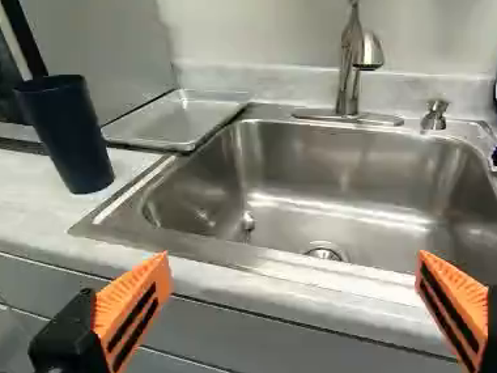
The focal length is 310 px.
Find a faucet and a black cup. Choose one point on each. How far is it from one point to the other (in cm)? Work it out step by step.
Faucet: at (361, 51), depth ~ 47.9 cm
Black cup: at (56, 104), depth ~ 41.5 cm
Gap across the image ~ 43.4 cm
Depth gap = 47.9 - 41.5 = 6.4 cm
Straight-line distance = sqrt(gap across the image**2 + depth gap**2) = sqrt(43.4**2 + 6.4**2) = 43.9 cm
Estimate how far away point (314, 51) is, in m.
0.785
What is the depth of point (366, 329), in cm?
31.8
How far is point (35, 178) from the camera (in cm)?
53.9
